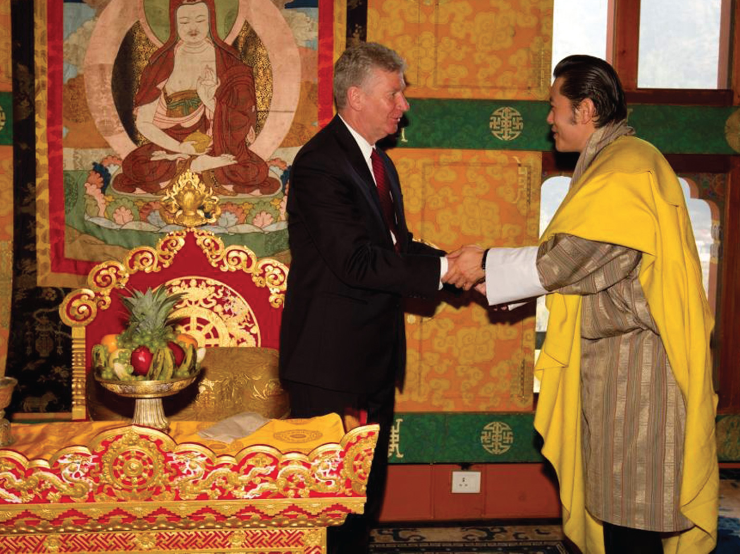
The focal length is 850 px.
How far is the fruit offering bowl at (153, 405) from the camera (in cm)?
230.7
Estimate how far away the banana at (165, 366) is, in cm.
228.9
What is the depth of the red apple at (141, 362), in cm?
226.4
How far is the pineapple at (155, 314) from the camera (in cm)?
231.4
